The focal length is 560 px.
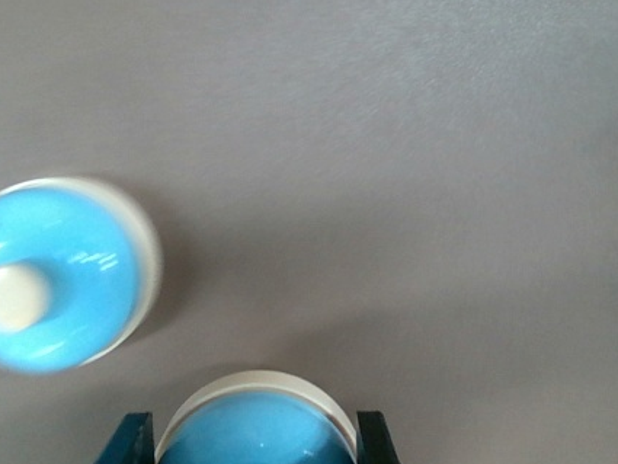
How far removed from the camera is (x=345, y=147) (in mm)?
188

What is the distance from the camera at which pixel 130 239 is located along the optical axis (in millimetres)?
177

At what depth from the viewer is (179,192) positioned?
0.19 metres

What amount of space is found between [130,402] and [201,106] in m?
0.11

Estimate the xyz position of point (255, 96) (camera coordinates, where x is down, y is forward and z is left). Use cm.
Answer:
(-4.5, 18.5, 1.8)

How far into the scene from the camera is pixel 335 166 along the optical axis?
18.9 centimetres

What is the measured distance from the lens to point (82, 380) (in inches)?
7.90

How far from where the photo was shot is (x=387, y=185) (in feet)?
0.62

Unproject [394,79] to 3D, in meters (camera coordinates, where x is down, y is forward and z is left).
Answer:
(-0.050, 0.185, -0.028)

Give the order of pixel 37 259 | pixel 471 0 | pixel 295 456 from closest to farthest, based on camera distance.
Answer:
pixel 295 456, pixel 37 259, pixel 471 0

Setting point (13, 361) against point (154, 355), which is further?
point (154, 355)

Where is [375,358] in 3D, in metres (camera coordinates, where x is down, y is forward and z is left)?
(0.045, 0.199, -0.023)

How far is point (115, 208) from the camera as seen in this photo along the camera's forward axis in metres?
0.18

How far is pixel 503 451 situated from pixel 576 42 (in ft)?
0.47

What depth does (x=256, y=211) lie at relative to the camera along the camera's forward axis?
191 mm

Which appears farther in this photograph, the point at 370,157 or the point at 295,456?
the point at 370,157

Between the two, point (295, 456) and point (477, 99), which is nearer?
point (295, 456)

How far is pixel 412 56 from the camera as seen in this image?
18.4 centimetres

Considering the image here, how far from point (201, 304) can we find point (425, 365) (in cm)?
8.2

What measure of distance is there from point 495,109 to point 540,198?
0.03 metres

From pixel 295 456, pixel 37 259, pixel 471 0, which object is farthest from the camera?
pixel 471 0

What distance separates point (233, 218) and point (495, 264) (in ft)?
0.30

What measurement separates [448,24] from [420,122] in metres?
0.03
